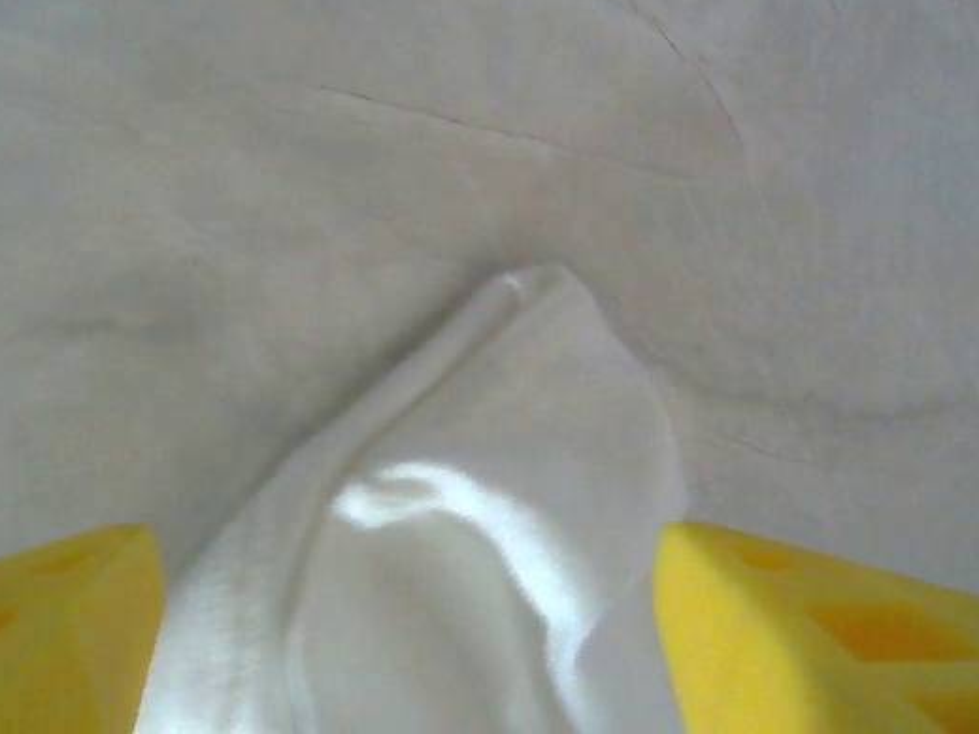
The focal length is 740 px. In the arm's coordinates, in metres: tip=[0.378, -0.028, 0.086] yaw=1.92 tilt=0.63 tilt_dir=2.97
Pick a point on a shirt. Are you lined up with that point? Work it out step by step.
Shirt: at (468, 470)
Going straight down, the gripper lands at: (292, 473)
Error right in the picture ≈ 0.040 m
Error up in the picture ≈ -0.002 m
Picture right, in the arm's axes = (cos(yaw), sin(yaw)) = (cos(1.92), sin(1.92)) = (-0.342, 0.940)
Picture up, in the arm's axes = (-sin(yaw), cos(yaw)) = (-0.940, -0.342)
Move = error right * picture right + error up * picture up = 0.040 * (-0.342, 0.940) + (-0.002) * (-0.940, -0.342) = (-0.012, 0.038) m
New position = tip + move = (0.378, -0.028) + (-0.012, 0.038) = (0.366, 0.010) m
Length of the move = sqrt((-0.012)^2 + 0.038^2) = 0.040 m
Lined up (within 0.02 m)? 0.040 >= 0.02, so no
